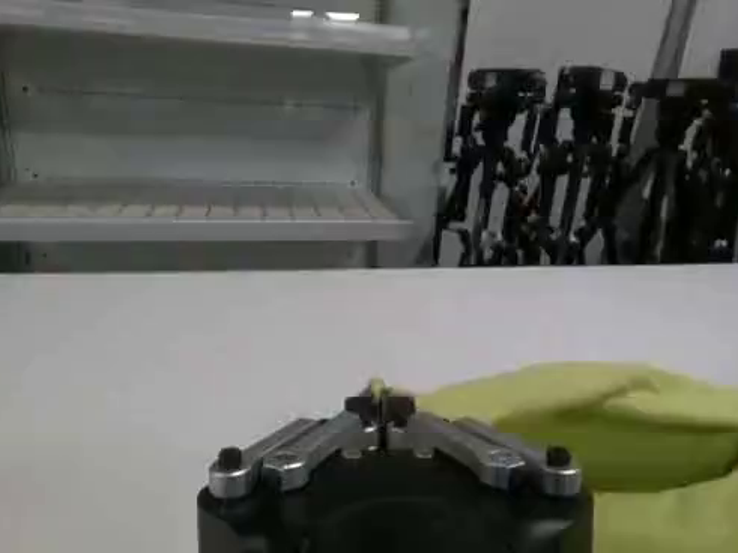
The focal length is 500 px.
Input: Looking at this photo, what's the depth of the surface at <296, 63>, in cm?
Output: 121.7 cm.
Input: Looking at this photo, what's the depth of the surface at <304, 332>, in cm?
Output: 42.8 cm.
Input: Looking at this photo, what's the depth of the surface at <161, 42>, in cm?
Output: 113.4 cm.
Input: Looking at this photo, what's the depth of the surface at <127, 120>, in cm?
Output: 116.8 cm.
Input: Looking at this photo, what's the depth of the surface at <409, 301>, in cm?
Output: 51.1 cm.
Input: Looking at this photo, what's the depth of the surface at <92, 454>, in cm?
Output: 27.0 cm.
